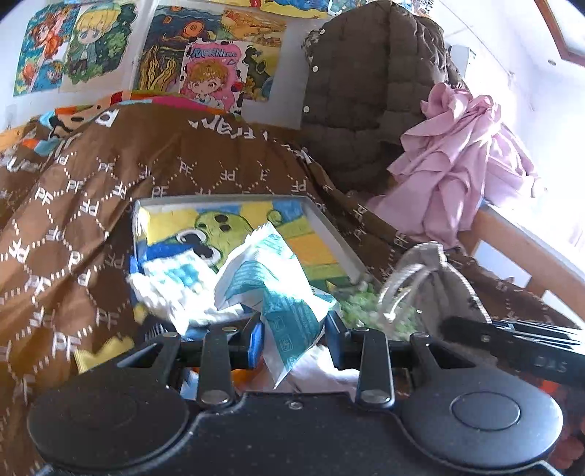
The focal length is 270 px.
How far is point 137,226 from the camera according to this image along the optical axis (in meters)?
0.39

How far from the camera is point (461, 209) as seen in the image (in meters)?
0.47

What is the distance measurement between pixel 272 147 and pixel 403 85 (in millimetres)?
403

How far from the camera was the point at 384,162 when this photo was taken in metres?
0.70

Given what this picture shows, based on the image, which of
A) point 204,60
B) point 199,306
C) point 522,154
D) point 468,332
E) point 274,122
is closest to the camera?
point 468,332

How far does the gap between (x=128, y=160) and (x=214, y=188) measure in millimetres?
195

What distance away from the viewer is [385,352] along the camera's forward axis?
0.08 meters

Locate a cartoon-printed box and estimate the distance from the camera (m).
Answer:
(314, 234), 0.566 m

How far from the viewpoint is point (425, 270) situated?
0.647ft

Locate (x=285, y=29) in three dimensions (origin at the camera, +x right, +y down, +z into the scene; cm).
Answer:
(-4.5, -90.5, 83.6)

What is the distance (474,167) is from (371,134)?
1.031 feet

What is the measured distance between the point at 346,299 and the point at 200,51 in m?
1.00

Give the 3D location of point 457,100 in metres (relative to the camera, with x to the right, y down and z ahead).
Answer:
(0.386, -0.366, 0.495)

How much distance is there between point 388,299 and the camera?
0.20 metres

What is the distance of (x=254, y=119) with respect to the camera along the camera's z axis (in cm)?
100.0

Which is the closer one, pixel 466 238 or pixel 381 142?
pixel 466 238

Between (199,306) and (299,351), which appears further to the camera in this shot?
(199,306)

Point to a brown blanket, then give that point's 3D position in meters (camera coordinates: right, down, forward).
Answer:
[91,227], at (-0.322, -0.041, 0.342)

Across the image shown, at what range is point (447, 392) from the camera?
0.06 m
